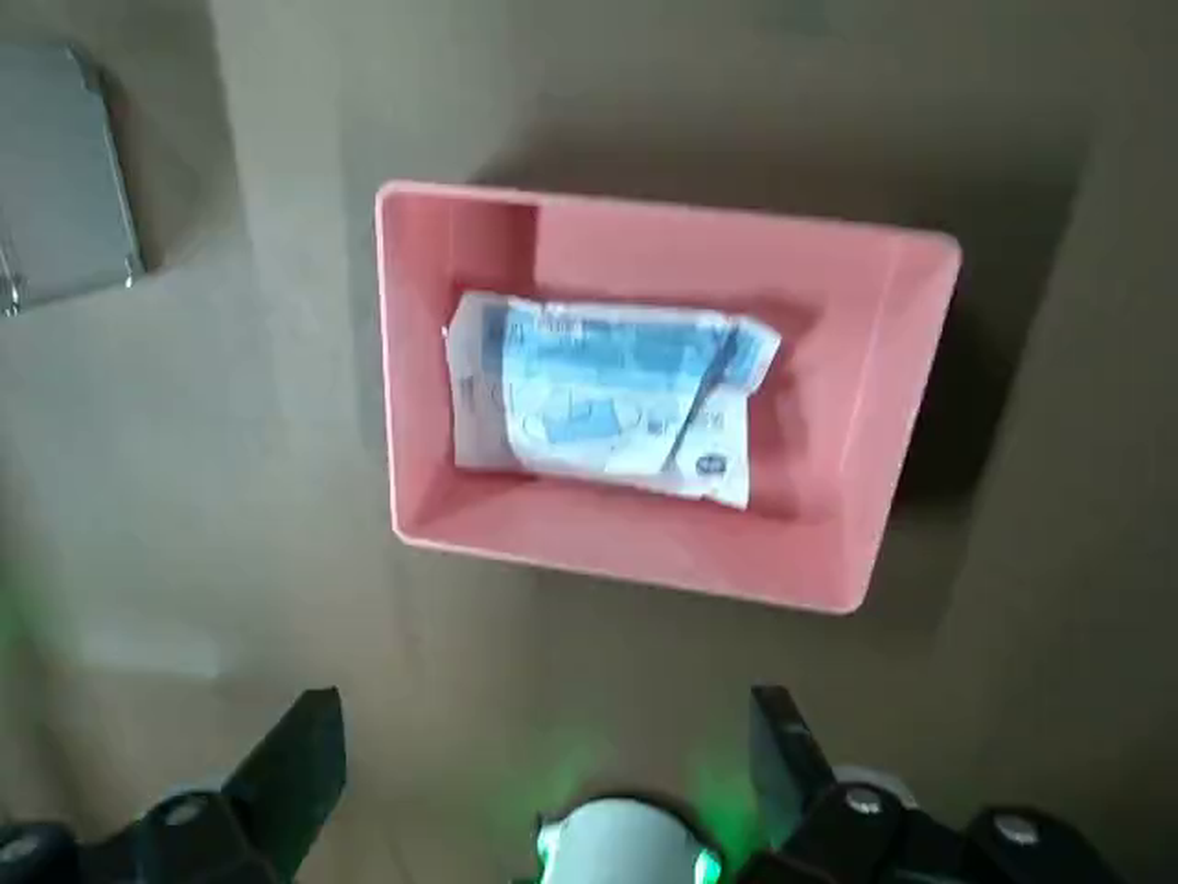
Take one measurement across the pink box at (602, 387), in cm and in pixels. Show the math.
Real span: about 32.1 cm
Endpoints: (384, 360), (912, 426)
Span in the image = sqrt((912 - 384)^2 + (426 - 360)^2) = 532 px
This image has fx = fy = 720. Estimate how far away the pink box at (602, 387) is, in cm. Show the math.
Depth = focal length * real span / span in the image = 720 * 32.1 / 532 = 43.4 cm
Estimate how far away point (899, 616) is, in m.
0.573
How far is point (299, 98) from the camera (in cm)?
49.2
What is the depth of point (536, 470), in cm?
57.4
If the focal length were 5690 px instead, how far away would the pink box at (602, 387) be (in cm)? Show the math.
Depth = focal length * real span / span in the image = 5690 * 32.1 / 532 = 343.3 cm
